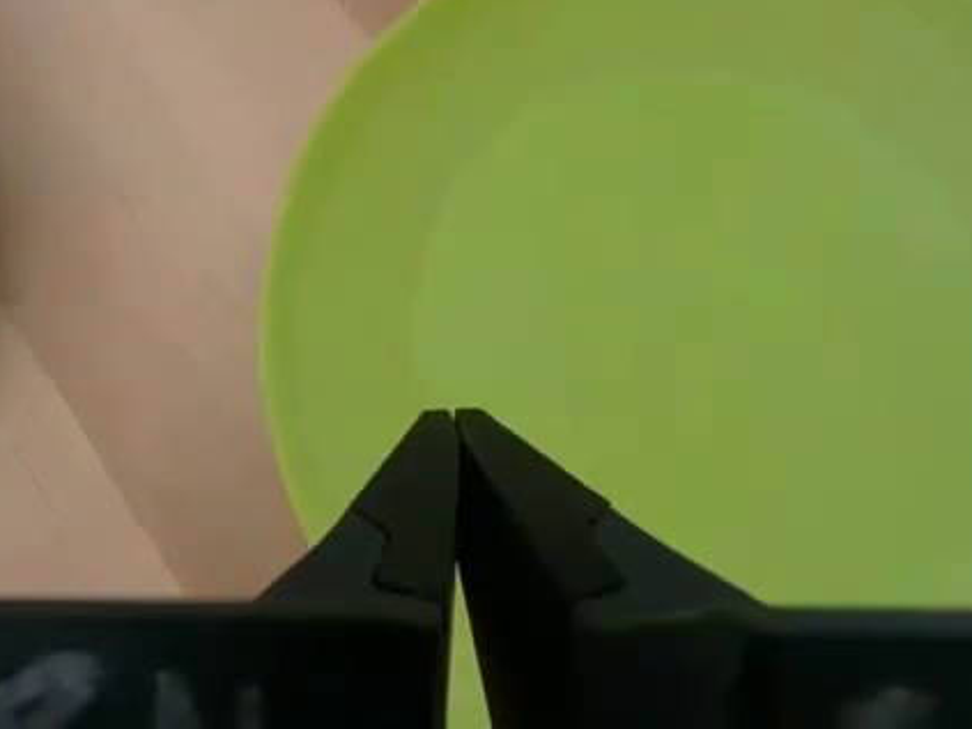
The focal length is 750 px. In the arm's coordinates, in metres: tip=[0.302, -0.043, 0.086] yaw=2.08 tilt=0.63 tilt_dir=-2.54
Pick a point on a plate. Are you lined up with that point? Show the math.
Plate: at (727, 247)
Spot straight below the gripper: (444, 479)
Gap right in the image ≈ 0.084 m
Gap up in the image ≈ 0.066 m
Image right, in the arm's axes = (cos(yaw), sin(yaw)) = (cos(2.08), sin(2.08)) = (-0.487, 0.873)
Image up, in the arm's axes = (-sin(yaw), cos(yaw)) = (-0.873, -0.487)
Move = gap right × image right + gap up × image up = 0.084 × (-0.487, 0.873) + 0.066 × (-0.873, -0.487) = (-0.099, 0.041) m
New position = tip + move = (0.302, -0.043) + (-0.099, 0.041) = (0.203, -0.002) m
Length of the move = √((-0.099)² + 0.041²) = 0.107 m
Lined up (within 0.02 m)? 0.107 ≥ 0.02, so no
